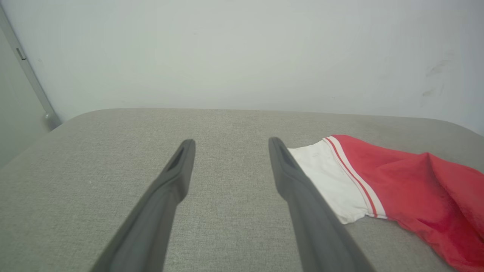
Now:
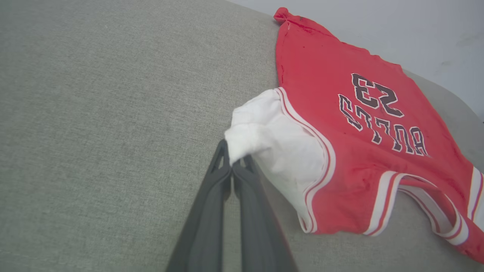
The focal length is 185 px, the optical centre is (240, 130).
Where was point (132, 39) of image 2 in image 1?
[113, 189]
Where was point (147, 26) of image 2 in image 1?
[128, 168]
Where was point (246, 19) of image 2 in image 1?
[220, 127]
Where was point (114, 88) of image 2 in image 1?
[92, 257]
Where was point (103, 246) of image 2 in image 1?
out of view
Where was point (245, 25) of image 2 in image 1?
[220, 134]
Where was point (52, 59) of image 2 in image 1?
[38, 235]
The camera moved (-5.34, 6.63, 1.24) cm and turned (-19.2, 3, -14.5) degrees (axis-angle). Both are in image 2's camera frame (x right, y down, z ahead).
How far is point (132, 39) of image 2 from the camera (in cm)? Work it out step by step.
In image 1: (113, 189)
Lens distortion: small
With the camera's turn undone = (113, 189) rotated by (19.2, -3, 14.5) degrees = (98, 92)
Disparity in y = 92 - 39 = 53 px
Pixels from centre = 92 - 130 = -38 px
Depth = (focal length * move down - pixels from centre * move ahead) / disparity = (185 * 6.63 - (-38) * 1.24) / 53 = (1226.55 - (-47.12)) / 53 = 1273.67 / 53 = 24.0 cm
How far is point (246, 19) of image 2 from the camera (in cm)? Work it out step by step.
In image 1: (220, 127)
Lens distortion: small
With the camera's turn undone = (220, 127) rotated by (19.2, -3, 14.5) degrees = (218, 56)
Disparity in y = 56 - 19 = 37 px
Pixels from centre = 56 - 130 = -74 px
Depth = (focal length * move down - pixels from centre * move ahead) / disparity = (185 * 6.63 - (-74) * 1.24) / 37 = (1226.55 - (-91.76)) / 37 = 1318.31 / 37 = 35.6 cm
